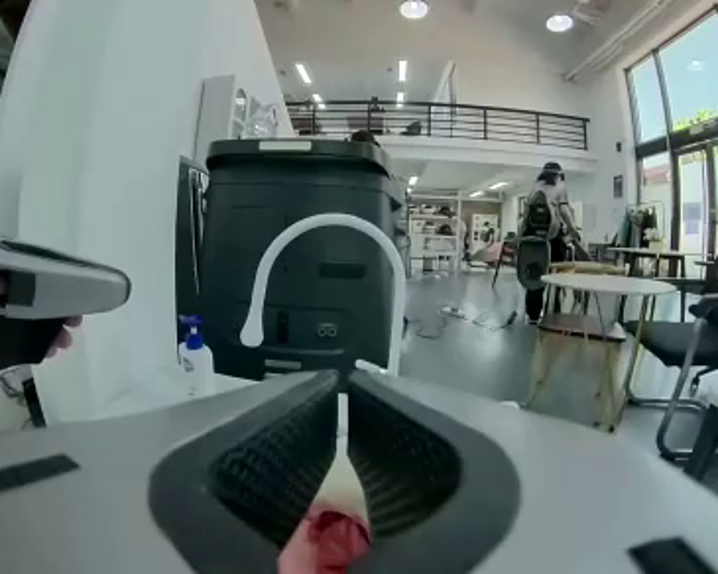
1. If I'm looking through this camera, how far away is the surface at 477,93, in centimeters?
About 479.6 centimeters
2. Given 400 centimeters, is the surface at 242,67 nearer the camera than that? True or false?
True
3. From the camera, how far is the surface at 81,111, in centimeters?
About 29.5 centimeters
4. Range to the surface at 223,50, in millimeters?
About 1834 millimeters
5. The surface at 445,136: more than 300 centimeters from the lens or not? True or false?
True
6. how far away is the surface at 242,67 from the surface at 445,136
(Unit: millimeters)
About 4231 millimeters
